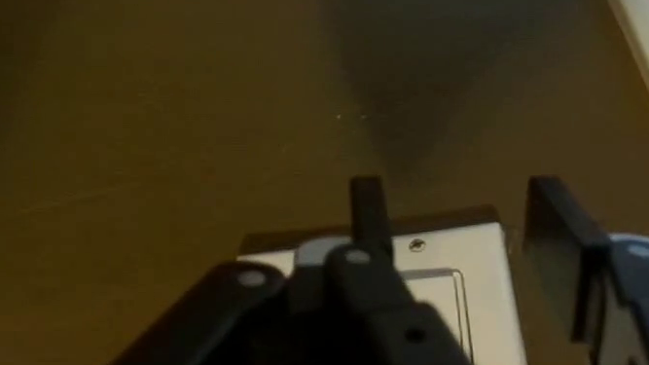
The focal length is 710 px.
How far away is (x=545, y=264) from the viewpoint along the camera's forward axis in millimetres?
162

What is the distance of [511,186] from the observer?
0.303m

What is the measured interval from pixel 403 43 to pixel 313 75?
0.051 meters

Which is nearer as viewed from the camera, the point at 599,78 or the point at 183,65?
the point at 599,78

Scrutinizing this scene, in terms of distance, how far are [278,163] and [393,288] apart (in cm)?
23.5

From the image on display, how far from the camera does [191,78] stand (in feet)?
1.340

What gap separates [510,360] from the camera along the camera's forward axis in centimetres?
24.4

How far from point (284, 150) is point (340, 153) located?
1.18 inches

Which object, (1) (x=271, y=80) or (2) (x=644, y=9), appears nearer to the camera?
(2) (x=644, y=9)

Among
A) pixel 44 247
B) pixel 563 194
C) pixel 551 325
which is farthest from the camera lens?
pixel 44 247

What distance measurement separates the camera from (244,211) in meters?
0.336

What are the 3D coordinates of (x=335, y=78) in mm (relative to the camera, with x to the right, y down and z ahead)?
(6, -55, 374)

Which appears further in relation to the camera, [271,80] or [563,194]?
[271,80]

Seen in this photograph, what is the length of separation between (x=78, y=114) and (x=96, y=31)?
0.252 ft

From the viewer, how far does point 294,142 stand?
354mm

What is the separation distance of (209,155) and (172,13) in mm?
136

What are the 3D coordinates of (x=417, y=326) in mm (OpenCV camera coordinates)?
(13, 20, 101)

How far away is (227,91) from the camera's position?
39.3cm

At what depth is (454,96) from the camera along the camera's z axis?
1.126 feet

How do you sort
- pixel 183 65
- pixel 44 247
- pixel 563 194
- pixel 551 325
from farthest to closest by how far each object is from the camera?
pixel 183 65, pixel 44 247, pixel 551 325, pixel 563 194

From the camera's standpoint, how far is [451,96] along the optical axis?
13.53 inches

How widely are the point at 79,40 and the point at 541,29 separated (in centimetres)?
29.2

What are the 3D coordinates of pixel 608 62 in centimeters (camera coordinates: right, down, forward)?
(13.3, -5.6, 33.0)
